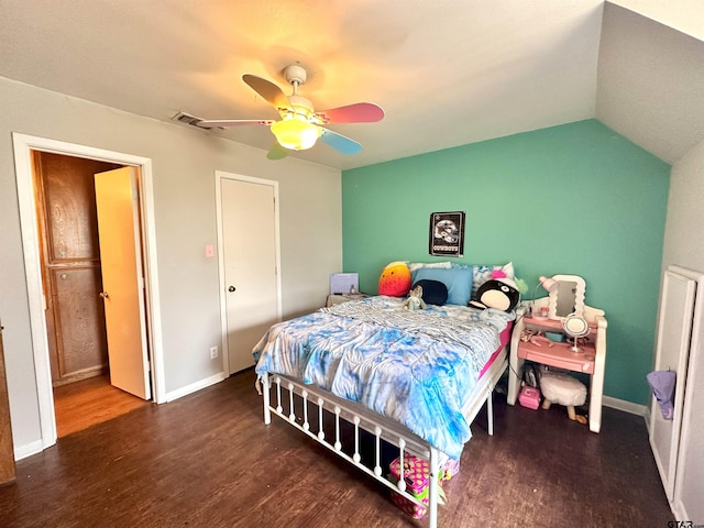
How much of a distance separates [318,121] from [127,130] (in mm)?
1664

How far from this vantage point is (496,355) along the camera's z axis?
2285 mm

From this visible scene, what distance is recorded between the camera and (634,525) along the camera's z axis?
1454 millimetres

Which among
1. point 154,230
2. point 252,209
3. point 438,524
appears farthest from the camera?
point 252,209

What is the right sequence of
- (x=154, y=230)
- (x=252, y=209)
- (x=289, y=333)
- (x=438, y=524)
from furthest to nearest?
(x=252, y=209) > (x=154, y=230) > (x=289, y=333) > (x=438, y=524)

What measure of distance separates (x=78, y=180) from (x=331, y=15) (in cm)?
316

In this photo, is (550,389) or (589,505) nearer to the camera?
(589,505)

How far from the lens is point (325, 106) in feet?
7.22

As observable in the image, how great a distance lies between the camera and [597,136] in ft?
7.90

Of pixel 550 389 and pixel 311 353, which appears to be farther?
pixel 550 389

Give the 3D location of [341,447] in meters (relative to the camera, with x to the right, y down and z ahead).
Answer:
(-0.07, 1.25, 2.02)

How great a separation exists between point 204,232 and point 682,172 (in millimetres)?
3639

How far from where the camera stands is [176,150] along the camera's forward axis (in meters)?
2.57

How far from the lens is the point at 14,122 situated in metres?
1.83

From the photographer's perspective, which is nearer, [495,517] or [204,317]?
[495,517]

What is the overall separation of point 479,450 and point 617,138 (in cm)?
259

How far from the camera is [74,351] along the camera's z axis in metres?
3.02

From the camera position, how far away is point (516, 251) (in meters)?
2.86

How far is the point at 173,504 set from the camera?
1.60 metres

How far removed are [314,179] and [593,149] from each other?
9.31ft

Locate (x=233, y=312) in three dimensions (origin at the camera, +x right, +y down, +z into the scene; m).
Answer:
(-1.24, 0.51, 3.09)

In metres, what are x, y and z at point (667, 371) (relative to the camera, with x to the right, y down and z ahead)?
(1.84, 0.62, 1.72)

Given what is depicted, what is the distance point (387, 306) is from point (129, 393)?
8.39ft
